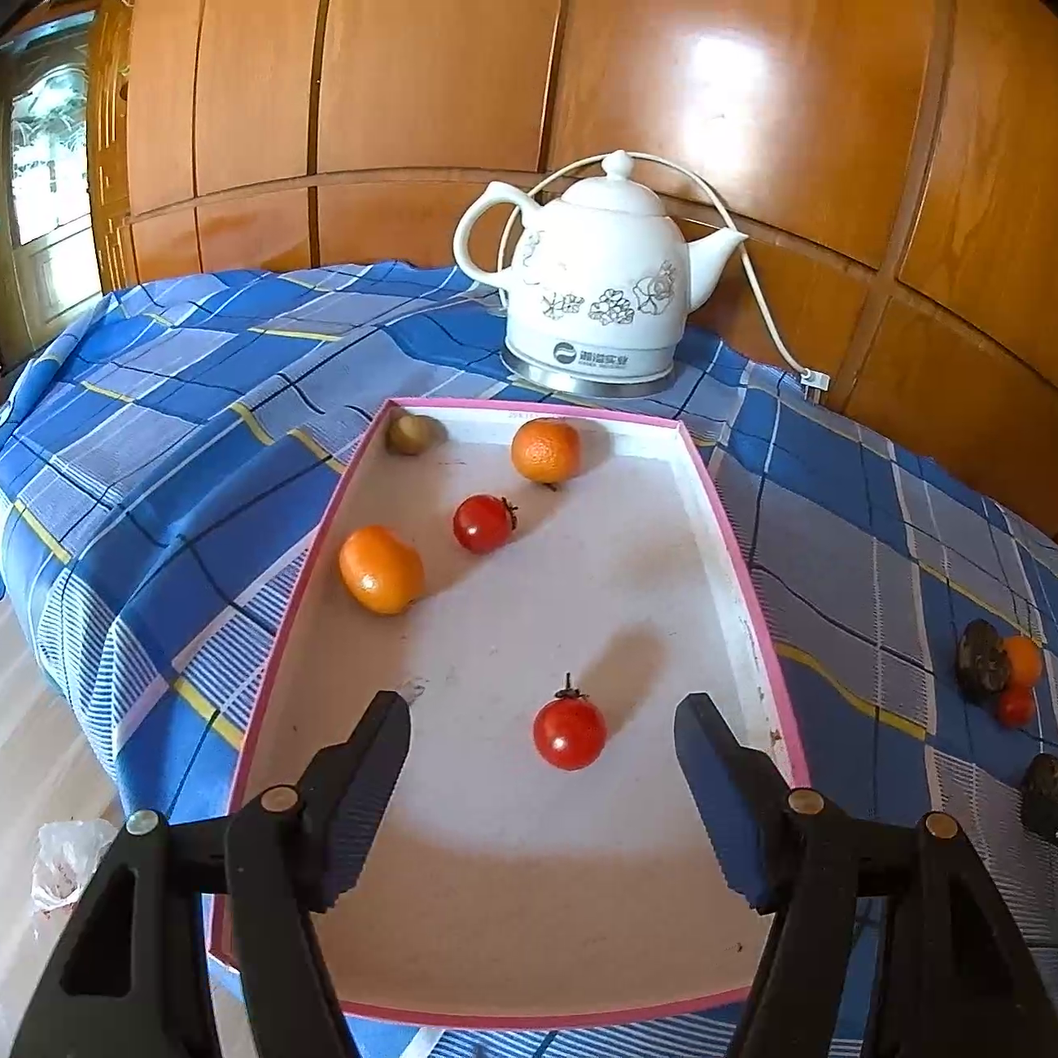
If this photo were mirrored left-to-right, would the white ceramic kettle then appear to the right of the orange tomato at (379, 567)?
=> no
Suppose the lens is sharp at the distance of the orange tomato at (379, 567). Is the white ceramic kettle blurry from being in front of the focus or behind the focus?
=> behind the focus
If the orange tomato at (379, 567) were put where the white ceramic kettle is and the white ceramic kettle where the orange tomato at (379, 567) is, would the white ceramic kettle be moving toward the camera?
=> yes
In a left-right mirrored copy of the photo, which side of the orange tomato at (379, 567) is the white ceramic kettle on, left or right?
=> left
